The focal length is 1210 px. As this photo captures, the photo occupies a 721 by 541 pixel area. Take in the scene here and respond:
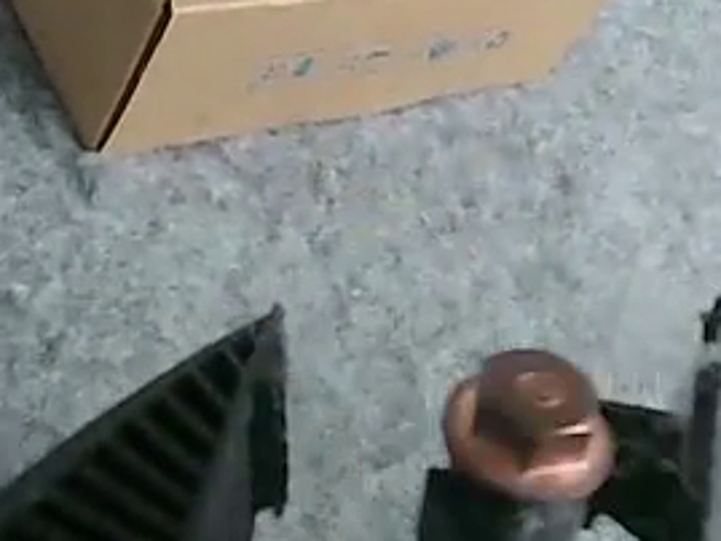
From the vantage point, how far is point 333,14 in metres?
0.266

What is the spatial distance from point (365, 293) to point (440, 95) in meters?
0.079

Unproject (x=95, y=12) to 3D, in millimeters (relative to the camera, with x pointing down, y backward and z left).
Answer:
(-55, -255, 57)

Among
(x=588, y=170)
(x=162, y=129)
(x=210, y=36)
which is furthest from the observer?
(x=588, y=170)

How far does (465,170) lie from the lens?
32.7cm

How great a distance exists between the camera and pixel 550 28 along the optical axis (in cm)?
33.8

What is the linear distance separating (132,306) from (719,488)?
0.562 ft

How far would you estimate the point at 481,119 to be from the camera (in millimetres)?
343

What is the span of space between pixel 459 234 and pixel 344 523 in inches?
3.63

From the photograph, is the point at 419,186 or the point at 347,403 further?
the point at 419,186

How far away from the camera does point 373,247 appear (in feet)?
0.964

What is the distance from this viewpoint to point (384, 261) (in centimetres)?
29.3

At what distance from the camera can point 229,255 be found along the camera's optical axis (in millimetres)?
272

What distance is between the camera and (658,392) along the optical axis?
1.017 ft

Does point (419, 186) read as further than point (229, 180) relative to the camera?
Yes

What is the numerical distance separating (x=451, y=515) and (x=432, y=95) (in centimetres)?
20.2

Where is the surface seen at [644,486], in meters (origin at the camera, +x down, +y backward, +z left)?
(0.027, -0.157, -0.036)

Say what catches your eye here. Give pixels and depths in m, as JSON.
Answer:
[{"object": "bolt", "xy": [526, 421], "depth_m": 0.145}]
